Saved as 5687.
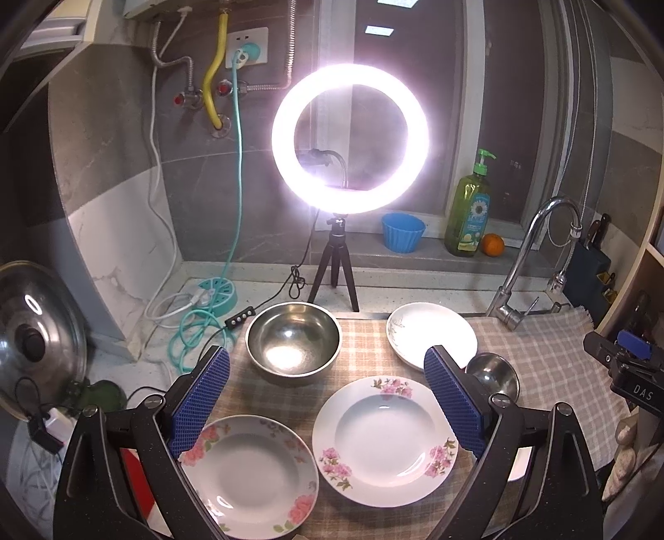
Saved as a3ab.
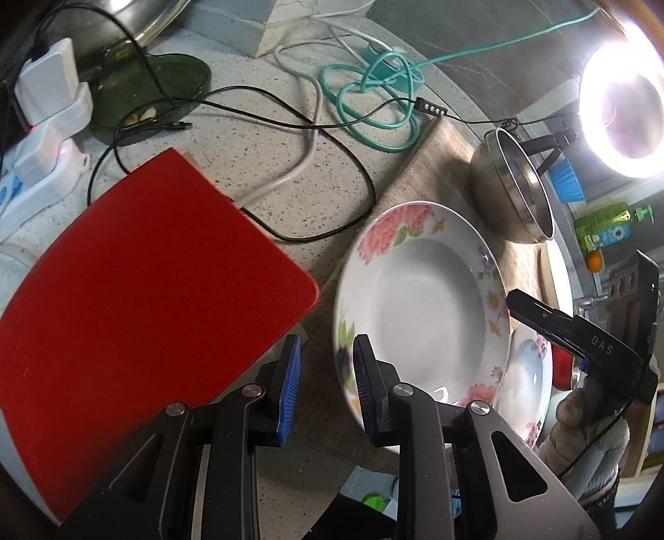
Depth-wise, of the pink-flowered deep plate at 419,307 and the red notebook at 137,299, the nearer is the red notebook.
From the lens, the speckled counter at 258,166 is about 190 mm away.
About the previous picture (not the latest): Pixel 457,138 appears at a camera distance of 544 mm.
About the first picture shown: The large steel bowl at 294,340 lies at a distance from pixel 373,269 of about 297 mm.
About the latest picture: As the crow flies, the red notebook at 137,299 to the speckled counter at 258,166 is 144 mm.
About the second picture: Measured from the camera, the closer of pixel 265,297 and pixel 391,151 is pixel 265,297.
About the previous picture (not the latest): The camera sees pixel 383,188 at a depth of 424 mm.
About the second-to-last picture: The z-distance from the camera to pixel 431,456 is 265 mm.
